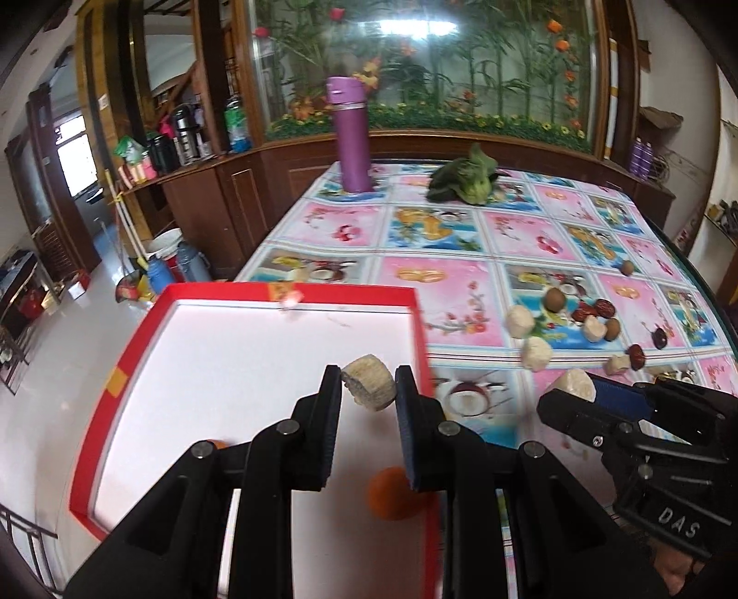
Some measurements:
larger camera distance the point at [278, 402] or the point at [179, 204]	the point at [179, 204]
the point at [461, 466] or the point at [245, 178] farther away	the point at [245, 178]
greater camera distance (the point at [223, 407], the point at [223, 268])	the point at [223, 268]
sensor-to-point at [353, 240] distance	37 centimeters
